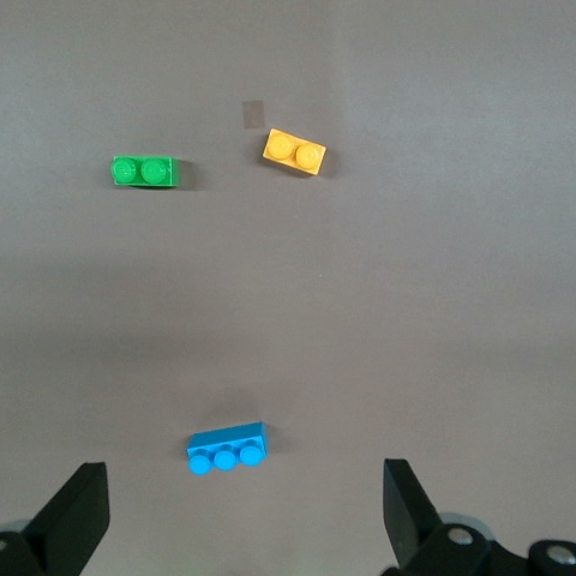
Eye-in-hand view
To bring the green brick at <131, 171> to the yellow block at <291, 150>, is the motion to the right or to the left in the image?
right
Does the blue brick at <221, 449> lie to the right of the claw here? (yes/no)
no
To land on the yellow block at <291, 150>, should the blue brick at <221, 449> move up or down on screen?
up
Assuming the green brick at <131, 171> stays put, should the blue brick at <221, 449> be carried down or up in the picture to reach it?
up
